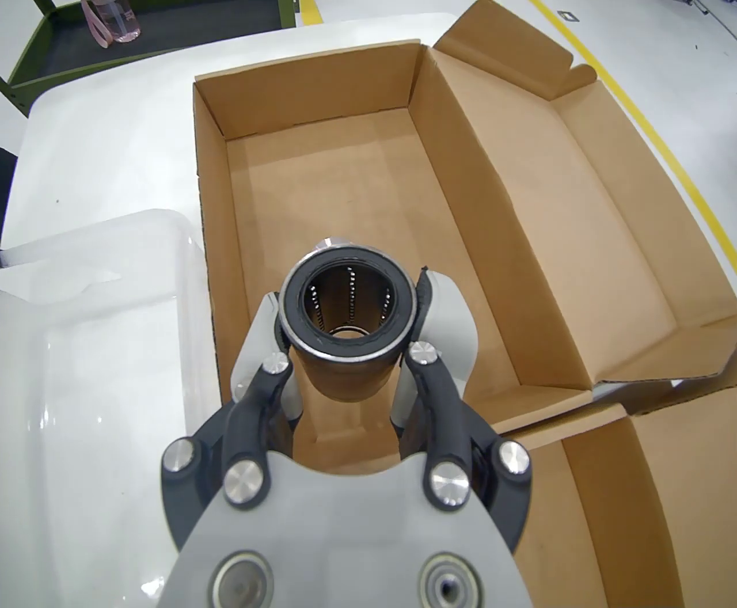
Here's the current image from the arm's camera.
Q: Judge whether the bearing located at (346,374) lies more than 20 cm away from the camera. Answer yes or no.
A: no
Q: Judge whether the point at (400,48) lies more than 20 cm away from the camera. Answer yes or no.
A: yes
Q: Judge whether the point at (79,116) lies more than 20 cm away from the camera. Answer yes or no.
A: yes
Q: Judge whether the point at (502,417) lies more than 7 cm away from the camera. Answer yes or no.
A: yes
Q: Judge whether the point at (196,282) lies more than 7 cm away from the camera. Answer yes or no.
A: yes
